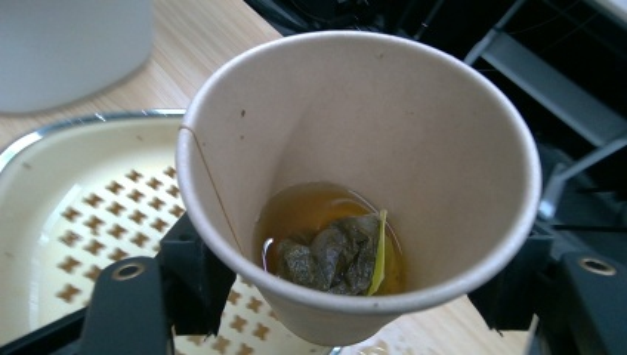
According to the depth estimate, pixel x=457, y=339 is 29.0 cm from the camera.
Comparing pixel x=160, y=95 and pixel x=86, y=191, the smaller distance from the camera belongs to pixel x=86, y=191.
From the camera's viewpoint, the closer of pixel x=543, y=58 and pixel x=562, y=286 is pixel x=562, y=286.
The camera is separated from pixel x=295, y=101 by 9.5 cm.
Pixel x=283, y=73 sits 8.7 cm from the camera.
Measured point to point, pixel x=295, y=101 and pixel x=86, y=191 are 12.5 cm apart.
